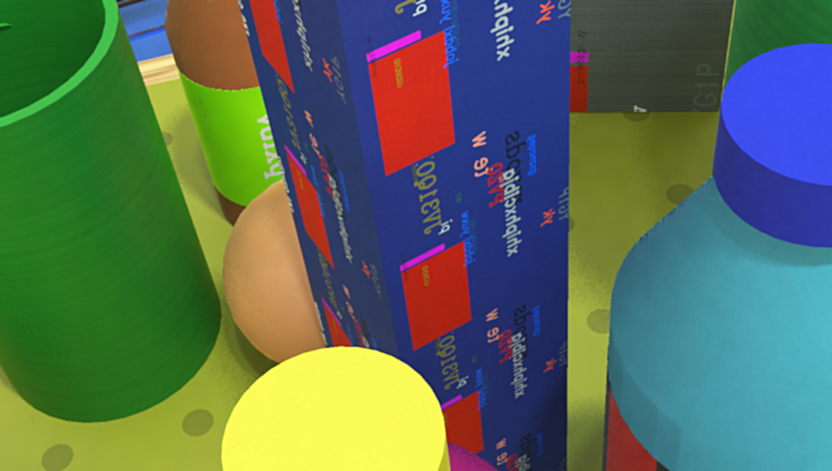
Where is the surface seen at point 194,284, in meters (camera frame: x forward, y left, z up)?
(0.337, 0.063, -0.014)

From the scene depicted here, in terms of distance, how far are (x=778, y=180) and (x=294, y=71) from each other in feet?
0.282

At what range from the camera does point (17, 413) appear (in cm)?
34.7

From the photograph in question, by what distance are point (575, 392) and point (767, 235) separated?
162 mm

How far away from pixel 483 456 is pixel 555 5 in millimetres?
125

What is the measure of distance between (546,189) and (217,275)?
0.569ft

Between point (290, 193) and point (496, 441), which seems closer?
point (290, 193)

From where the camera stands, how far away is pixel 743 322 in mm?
185

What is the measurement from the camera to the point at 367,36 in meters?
0.178

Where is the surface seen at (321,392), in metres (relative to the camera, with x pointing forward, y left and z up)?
(0.164, 0.013, -0.022)

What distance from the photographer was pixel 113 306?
310 mm

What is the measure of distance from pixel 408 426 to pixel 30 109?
0.466 feet

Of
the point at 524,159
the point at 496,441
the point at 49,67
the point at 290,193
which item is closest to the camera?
the point at 524,159

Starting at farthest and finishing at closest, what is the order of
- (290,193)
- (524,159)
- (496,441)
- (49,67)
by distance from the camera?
(49,67) > (496,441) > (290,193) > (524,159)

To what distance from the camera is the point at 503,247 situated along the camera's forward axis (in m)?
0.231

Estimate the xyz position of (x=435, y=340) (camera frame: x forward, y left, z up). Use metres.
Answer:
(0.240, -0.004, -0.021)

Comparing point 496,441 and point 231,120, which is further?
point 231,120

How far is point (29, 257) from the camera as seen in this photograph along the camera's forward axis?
28.8 centimetres

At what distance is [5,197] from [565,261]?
12.8 cm

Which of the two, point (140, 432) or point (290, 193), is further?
point (140, 432)

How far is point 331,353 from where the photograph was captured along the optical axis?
0.168m

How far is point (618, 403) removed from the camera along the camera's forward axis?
21.7 cm

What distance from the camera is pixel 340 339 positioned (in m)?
0.282
